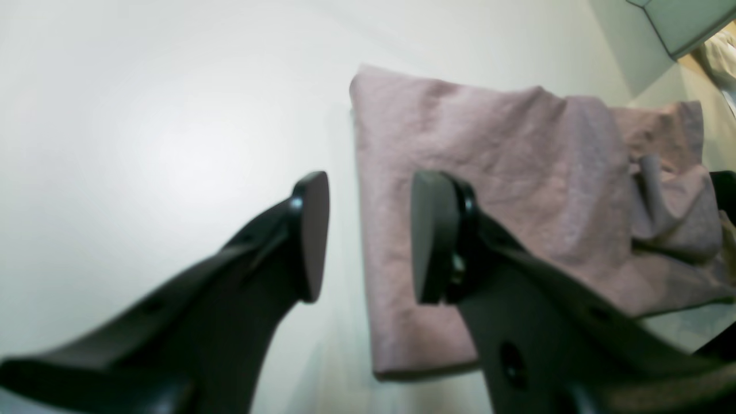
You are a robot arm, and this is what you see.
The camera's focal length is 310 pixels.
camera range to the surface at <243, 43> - 0.221 m
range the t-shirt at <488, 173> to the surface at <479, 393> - 0.147 m
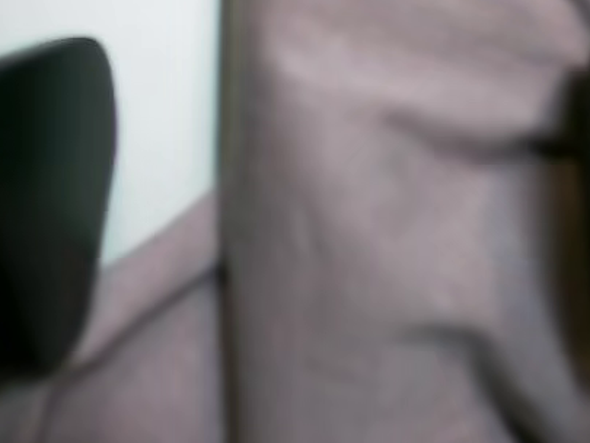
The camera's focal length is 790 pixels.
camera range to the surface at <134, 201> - 0.114 m
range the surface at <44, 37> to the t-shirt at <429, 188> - 0.065 m
